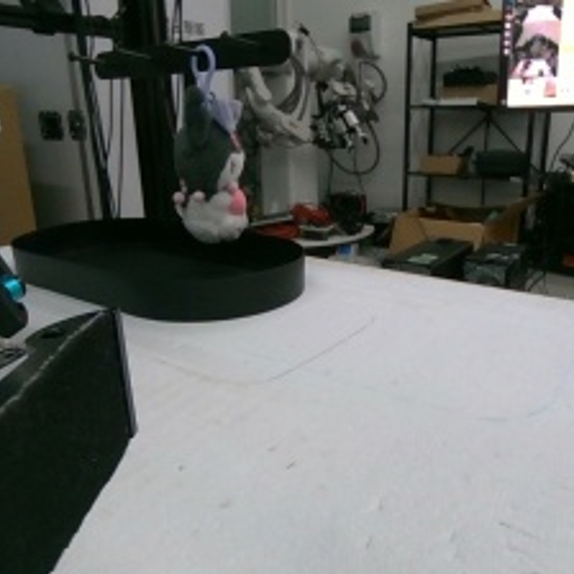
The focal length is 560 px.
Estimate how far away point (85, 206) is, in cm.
213.3
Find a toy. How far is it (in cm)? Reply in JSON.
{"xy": [208, 155], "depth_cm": 46.0}
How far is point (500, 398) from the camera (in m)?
0.279
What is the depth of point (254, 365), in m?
0.318
